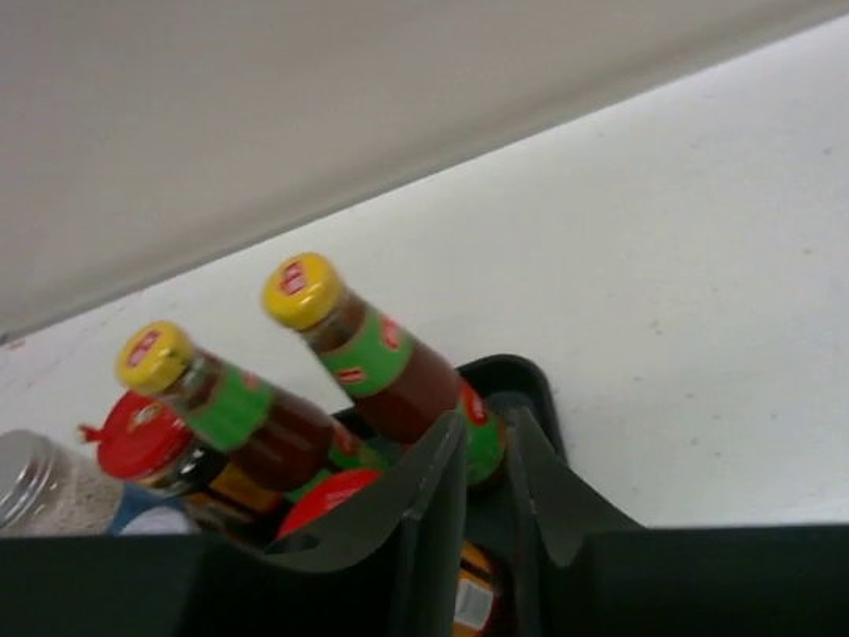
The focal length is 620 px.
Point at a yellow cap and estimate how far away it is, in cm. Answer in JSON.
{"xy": [303, 290], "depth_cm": 24.9}
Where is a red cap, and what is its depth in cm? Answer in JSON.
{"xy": [326, 489], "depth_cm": 24.3}
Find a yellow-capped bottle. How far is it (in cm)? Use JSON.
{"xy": [400, 385], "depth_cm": 29.3}
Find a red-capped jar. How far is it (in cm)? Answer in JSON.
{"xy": [148, 448], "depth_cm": 31.7}
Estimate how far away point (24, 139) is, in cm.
55.0
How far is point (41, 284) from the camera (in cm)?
70.4
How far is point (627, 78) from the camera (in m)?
0.56
